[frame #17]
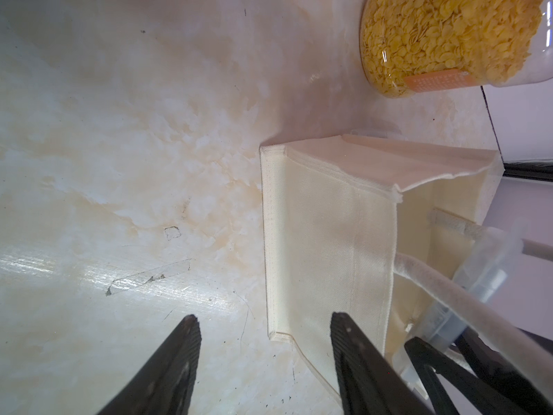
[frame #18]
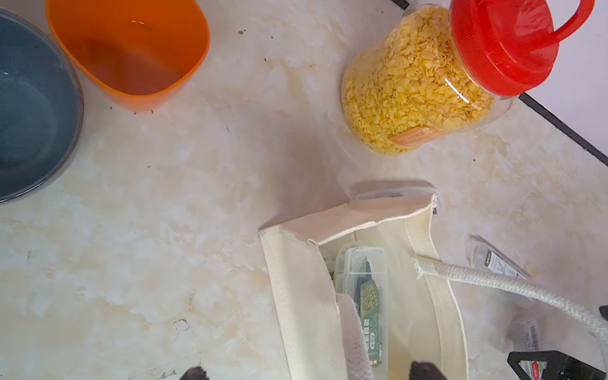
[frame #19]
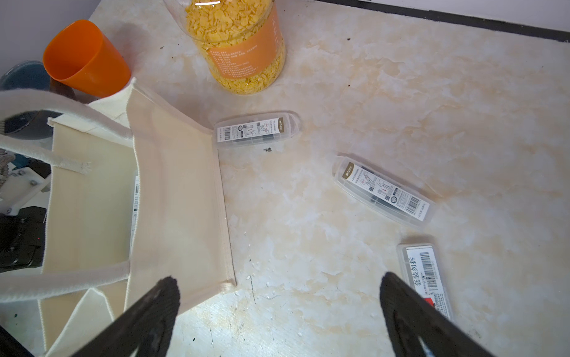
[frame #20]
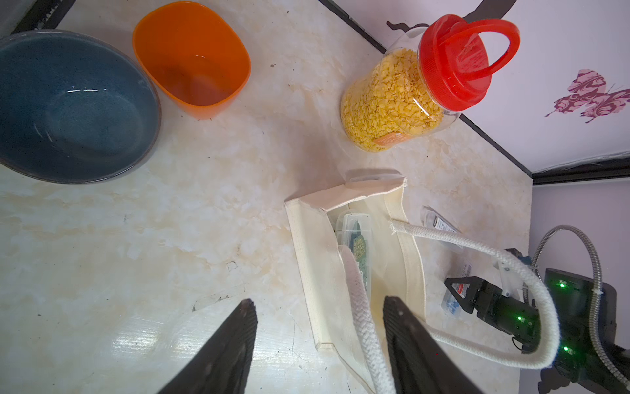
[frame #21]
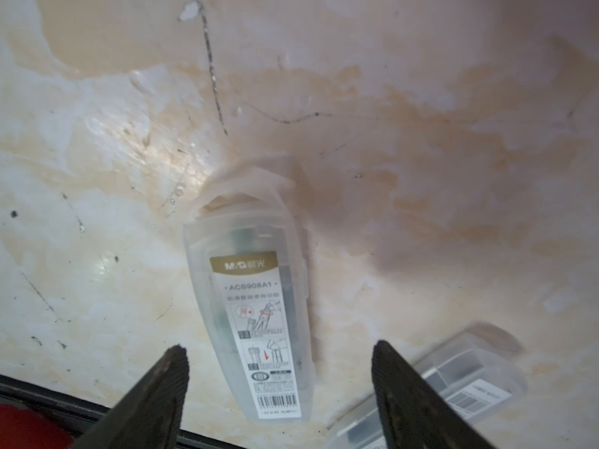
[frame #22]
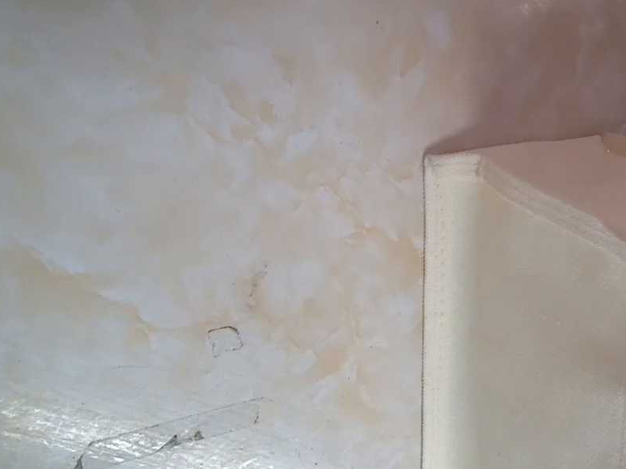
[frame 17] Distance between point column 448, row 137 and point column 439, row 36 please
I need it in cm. About 30.4 centimeters, straight-line.
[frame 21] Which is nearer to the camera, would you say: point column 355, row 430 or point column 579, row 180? I'd say point column 579, row 180.
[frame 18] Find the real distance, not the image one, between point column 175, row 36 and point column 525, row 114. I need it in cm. ~57.2 centimeters
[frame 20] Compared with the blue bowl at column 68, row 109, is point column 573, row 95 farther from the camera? yes
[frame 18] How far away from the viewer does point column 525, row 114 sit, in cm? About 59.6 centimeters.
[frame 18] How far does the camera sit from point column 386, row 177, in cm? It's roughly 45.7 centimeters from the lens.
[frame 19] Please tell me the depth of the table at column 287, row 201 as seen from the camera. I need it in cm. That's 32.1 centimeters.
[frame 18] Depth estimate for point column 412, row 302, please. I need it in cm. Somewhere near 33.9 centimeters.
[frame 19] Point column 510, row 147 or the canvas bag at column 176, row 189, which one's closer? That would be the canvas bag at column 176, row 189.
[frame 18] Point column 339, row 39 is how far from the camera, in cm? It's roughly 46.0 centimeters from the lens.
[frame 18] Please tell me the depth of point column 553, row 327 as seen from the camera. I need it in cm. Approximately 54.7 centimeters.
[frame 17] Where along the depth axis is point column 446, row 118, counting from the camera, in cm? About 44.8 centimeters from the camera.
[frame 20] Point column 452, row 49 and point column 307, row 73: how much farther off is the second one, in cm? Around 14.8 centimeters, I think.
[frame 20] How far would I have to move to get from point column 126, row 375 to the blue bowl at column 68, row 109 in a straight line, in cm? Close to 29.9 centimeters.
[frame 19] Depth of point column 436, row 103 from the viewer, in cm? Somewhere near 32.5 centimeters.
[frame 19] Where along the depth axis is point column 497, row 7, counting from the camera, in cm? Roughly 33.3 centimeters from the viewpoint.
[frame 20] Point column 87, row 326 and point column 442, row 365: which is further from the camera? Point column 87, row 326 is further away.
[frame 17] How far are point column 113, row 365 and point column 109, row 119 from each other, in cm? My estimate is 19.9 centimeters.
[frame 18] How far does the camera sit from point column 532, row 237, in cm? Somewhere near 55.9 centimeters.
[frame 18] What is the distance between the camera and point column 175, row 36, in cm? I'd estimate 35.1 centimeters.
